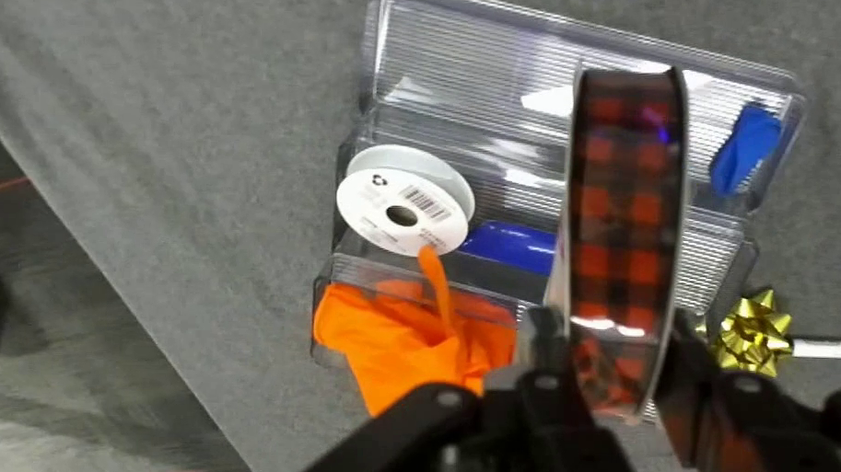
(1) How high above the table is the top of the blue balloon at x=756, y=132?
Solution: 2.0 cm
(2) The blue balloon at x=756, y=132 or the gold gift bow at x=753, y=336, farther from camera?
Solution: the gold gift bow
